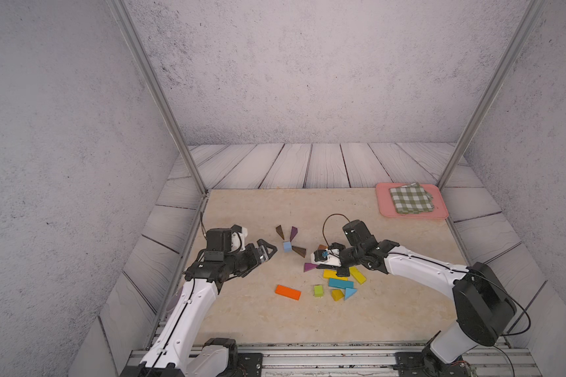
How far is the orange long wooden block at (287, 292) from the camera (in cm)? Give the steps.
True span ≈ 9.2 cm
Endpoints: (275, 288), (299, 296)
Apparent span = √((299 − 275)² + (296 − 288)²) = 25 px
Focal length ≈ 250 px
Distance from the camera = focal length × true span / apparent span = 250 × 9.2 / 25 = 92.0 cm
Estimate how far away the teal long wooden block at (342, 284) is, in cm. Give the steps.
True span ≈ 10.1 cm
Endpoints: (328, 282), (355, 285)
Apparent span = √((355 − 328)² + (285 − 282)²) = 27 px
Distance from the camera = focal length × true span / apparent span = 250 × 10.1 / 27 = 93.5 cm
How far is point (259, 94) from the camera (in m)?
0.921
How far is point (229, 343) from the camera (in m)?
0.661
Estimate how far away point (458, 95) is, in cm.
92.4
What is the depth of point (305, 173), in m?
1.204
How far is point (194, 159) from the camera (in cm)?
113.4
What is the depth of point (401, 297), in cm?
88.6
